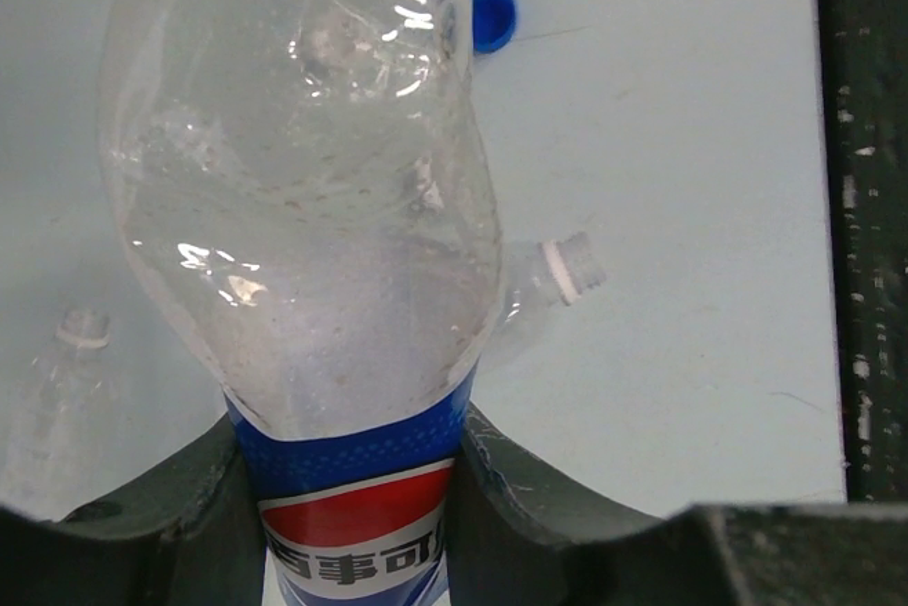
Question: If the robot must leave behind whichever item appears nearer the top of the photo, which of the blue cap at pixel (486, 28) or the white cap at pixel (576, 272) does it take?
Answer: the white cap

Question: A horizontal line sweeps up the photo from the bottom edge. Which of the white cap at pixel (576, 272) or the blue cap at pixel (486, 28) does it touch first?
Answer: the white cap

